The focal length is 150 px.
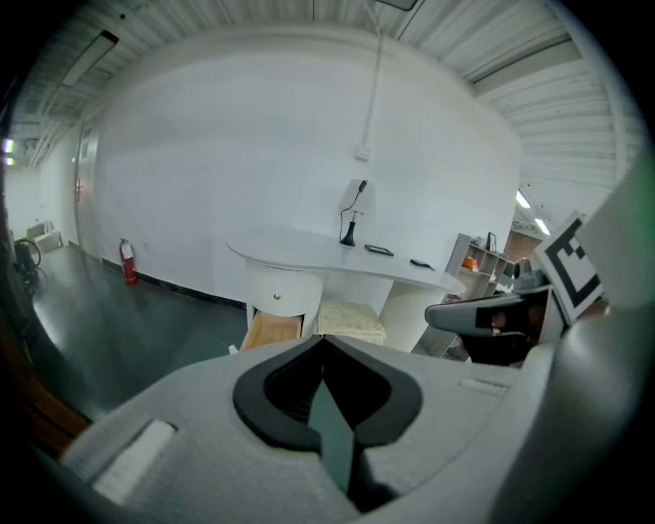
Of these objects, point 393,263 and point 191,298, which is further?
point 191,298

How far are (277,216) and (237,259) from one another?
1.466 feet

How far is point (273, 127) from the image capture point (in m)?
0.779

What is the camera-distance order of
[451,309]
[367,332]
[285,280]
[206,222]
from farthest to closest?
[206,222]
[367,332]
[285,280]
[451,309]

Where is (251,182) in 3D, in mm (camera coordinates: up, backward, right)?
(508, -891, -491)

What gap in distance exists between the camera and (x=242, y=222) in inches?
38.28

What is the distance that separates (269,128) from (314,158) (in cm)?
36.4

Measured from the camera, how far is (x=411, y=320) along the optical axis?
712 mm

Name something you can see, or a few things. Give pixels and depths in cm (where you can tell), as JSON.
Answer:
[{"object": "red fire extinguisher", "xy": [127, 261]}, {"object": "plain white wall", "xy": [225, 154], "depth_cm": 80.5}]

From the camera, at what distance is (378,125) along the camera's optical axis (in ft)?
2.657

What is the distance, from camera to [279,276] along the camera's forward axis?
0.557 m

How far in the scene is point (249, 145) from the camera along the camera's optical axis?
0.806m

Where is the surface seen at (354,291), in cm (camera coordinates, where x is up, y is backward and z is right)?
(-24.4, -118.8, 22.1)

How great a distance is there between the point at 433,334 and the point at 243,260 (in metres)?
1.761

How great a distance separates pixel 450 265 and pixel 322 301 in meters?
1.183

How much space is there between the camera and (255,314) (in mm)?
694

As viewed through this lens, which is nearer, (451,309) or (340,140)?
(451,309)

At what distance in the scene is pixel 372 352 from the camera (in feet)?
0.256
